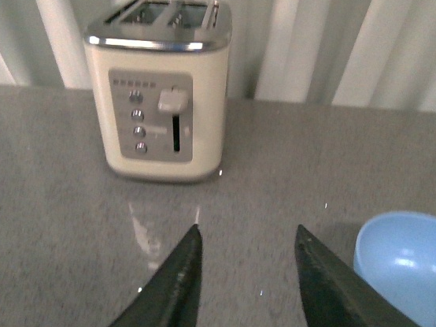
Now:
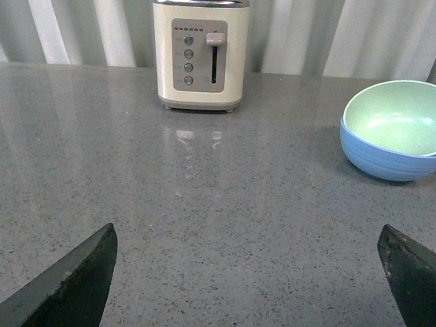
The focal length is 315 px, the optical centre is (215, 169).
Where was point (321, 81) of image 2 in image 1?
[330, 114]
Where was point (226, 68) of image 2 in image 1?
[193, 135]
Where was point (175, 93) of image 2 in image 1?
[123, 163]
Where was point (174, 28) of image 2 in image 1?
[113, 81]
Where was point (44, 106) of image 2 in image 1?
out of view
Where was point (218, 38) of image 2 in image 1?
[177, 101]
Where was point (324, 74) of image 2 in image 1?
[334, 102]
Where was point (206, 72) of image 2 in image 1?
[165, 138]
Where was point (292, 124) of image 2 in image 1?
[288, 205]
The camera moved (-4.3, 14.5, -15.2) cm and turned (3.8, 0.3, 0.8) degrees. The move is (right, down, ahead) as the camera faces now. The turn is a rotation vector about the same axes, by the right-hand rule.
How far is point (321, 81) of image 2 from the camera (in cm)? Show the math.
Same point in image 1: (330, 114)
Lens distortion: small
Without the rotation = (330, 114) rotated by (-3.8, -0.3, -0.8) degrees = (326, 134)
Shift in y = 134 − 81 = 53 px
Pixels from centre = 134 − 169 = -35 px
Depth = (focal length × move down − pixels from centre × move ahead) / shift = (315 × 14.5 − (-35) × (-15.2)) / 53 = (4567.5 − 532) / 53 = 4035.5 / 53 = 76.1 cm
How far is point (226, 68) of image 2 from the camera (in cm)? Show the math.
Same point in image 1: (193, 135)
Lens distortion: small
Without the rotation = (193, 135) rotated by (-3.8, -0.3, -0.8) degrees = (191, 156)
Shift in y = 156 − 68 = 88 px
Pixels from centre = 156 − 169 = -13 px
Depth = (focal length × move down − pixels from centre × move ahead) / shift = (315 × 14.5 − (-13) × (-15.2)) / 88 = (4567.5 − 197.6) / 88 = 4369.9 / 88 = 49.7 cm
